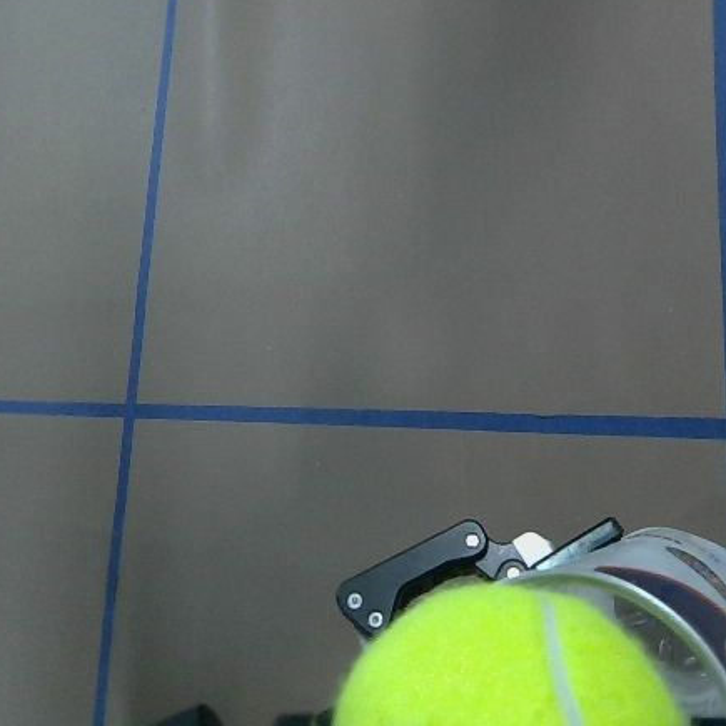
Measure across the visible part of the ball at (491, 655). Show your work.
Physical size ≈ 5.2 cm
Edges: (363, 655), (646, 655)
Apparent size = 646 - 363 = 283 px
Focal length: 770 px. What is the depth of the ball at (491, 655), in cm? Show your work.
Depth = focal length · physical size / apparent size = 770 · 5.2 / 283 = 14.1 cm
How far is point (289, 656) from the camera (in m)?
0.452
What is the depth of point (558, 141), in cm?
42.3
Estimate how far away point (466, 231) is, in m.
0.441
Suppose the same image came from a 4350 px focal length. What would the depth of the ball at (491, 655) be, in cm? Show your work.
Depth = focal length · physical size / apparent size = 4350 · 5.2 / 283 = 79.9 cm
